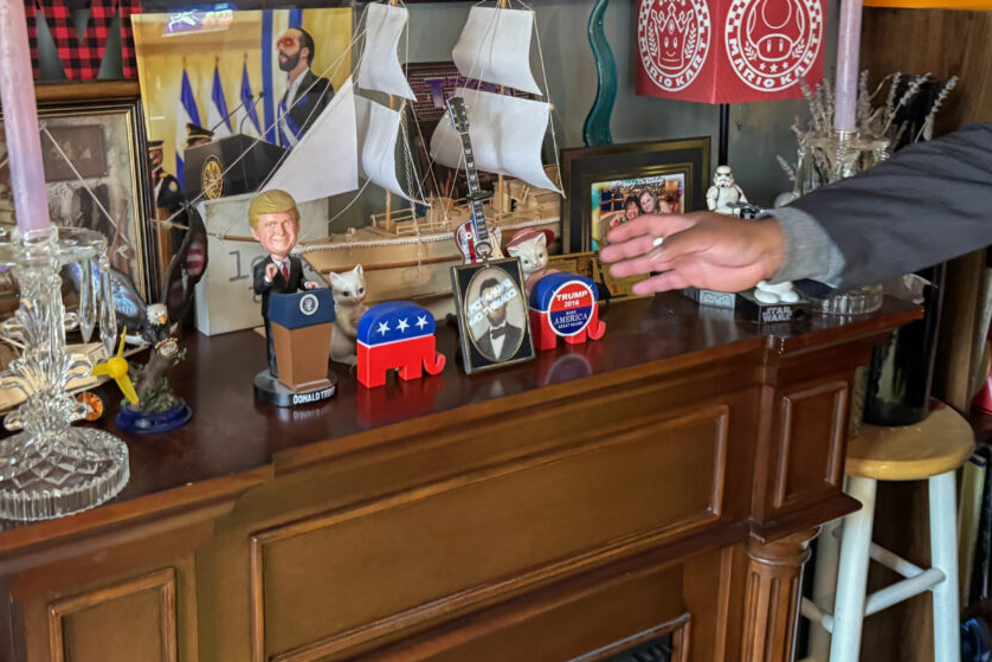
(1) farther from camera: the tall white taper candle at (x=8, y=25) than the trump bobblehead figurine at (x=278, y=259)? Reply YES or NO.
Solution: NO
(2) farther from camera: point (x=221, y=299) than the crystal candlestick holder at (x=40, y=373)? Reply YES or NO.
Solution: YES
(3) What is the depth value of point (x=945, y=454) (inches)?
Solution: 72.3 inches
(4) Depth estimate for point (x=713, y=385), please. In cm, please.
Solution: 159.6 centimeters
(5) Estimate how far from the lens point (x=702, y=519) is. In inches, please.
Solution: 64.2 inches
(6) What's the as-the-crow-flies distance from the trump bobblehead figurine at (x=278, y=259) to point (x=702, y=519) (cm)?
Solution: 52.7 centimeters
